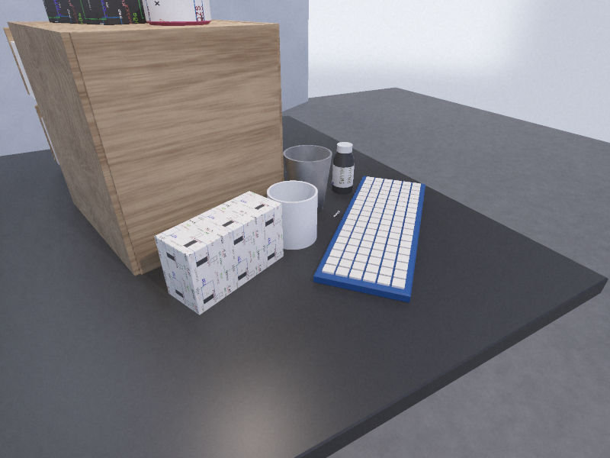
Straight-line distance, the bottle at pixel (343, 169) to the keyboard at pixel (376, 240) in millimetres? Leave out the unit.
203

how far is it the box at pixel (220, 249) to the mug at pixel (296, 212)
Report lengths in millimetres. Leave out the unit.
141

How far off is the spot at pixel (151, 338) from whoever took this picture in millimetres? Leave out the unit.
425

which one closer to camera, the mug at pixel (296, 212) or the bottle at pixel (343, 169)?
mug

